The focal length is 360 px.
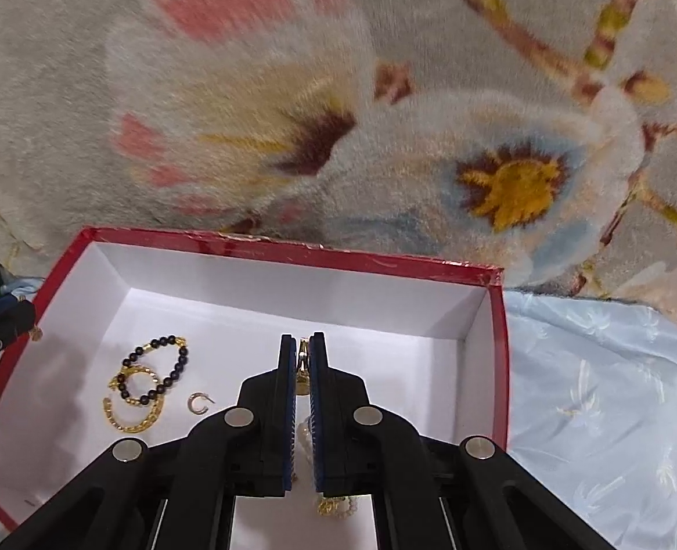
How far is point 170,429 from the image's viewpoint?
23.2cm

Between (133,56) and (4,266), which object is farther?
(4,266)

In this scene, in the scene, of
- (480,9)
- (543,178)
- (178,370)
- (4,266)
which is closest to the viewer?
(480,9)

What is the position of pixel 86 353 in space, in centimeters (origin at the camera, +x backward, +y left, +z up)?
(-26.5, 22.7, -7.5)

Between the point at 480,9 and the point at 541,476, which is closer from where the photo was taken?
the point at 480,9

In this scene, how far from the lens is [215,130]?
18.5 cm

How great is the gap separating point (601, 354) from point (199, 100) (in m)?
0.331

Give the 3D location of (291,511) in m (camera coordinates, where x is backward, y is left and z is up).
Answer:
(-0.196, 0.027, -0.154)

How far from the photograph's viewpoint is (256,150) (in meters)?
0.197

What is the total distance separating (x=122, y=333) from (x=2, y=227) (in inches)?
8.38

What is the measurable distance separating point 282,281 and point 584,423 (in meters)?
0.250

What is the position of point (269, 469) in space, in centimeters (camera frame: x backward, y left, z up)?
(-6.7, 1.3, -4.1)

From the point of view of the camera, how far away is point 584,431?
202mm

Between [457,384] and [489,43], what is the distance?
0.214 m

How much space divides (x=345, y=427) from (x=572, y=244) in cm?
23.5

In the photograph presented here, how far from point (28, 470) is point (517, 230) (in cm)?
42.9

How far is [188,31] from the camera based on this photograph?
0.134 m

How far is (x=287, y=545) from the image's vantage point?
182 millimetres

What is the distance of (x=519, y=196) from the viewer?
7.64 inches

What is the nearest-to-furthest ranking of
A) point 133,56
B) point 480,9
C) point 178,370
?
point 480,9 → point 133,56 → point 178,370

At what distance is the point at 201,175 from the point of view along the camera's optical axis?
0.706 ft

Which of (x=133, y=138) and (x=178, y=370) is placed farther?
(x=178, y=370)

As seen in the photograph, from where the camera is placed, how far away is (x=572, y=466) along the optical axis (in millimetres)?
195
